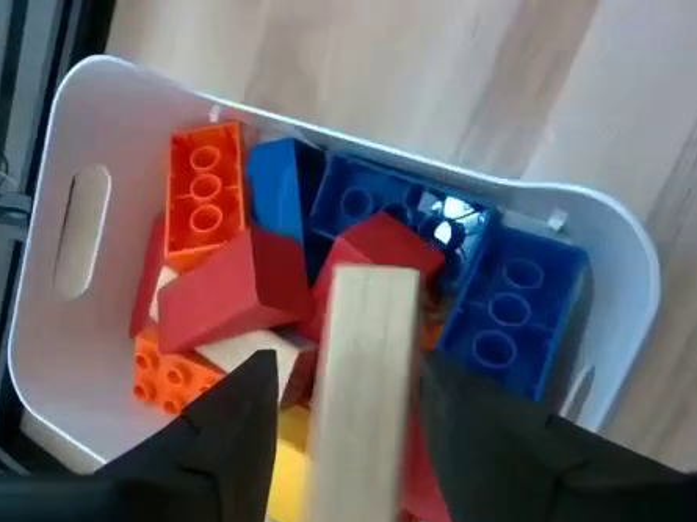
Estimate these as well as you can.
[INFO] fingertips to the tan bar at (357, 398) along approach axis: 2.1 cm
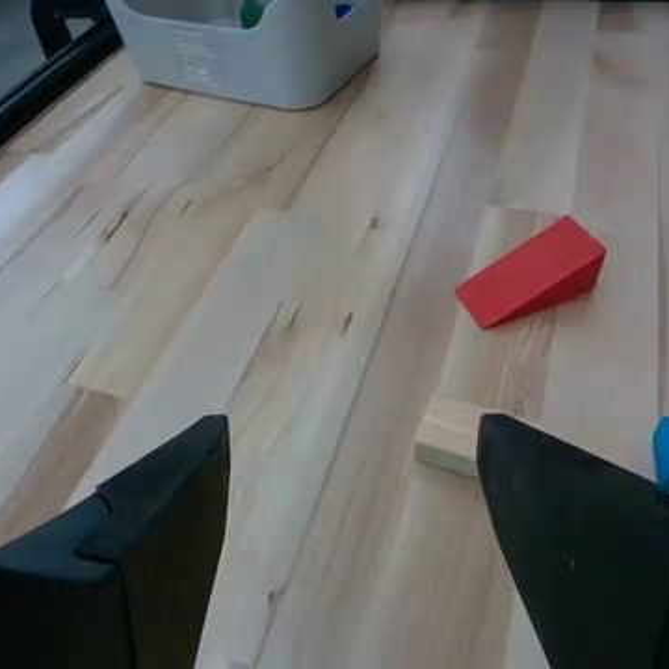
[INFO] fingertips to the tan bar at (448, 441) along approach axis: 10.5 cm
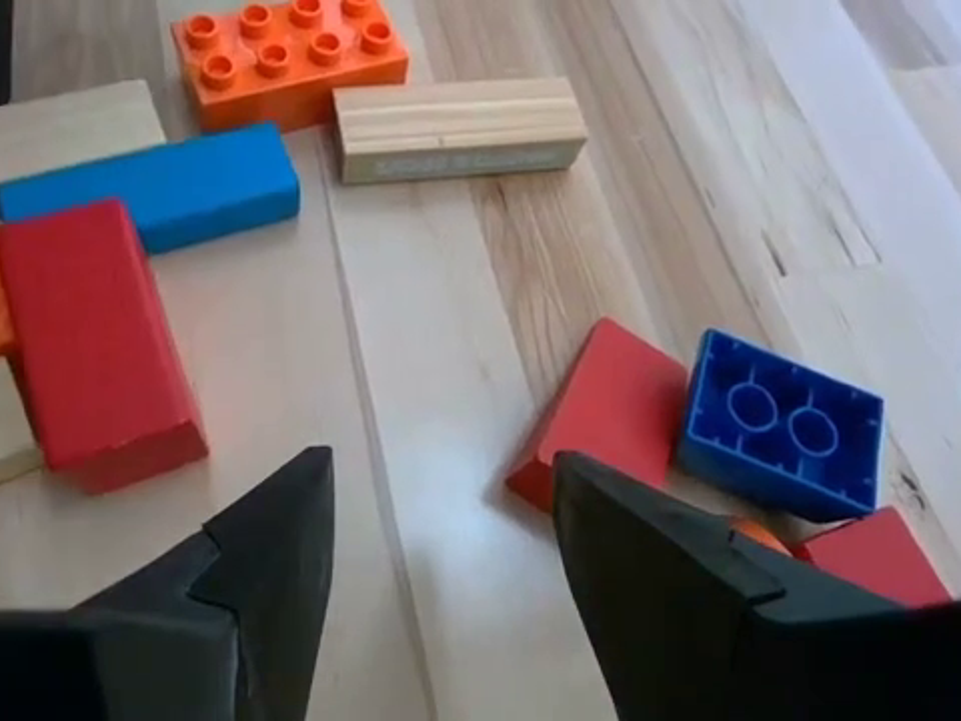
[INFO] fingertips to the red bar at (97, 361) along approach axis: 3.3 cm
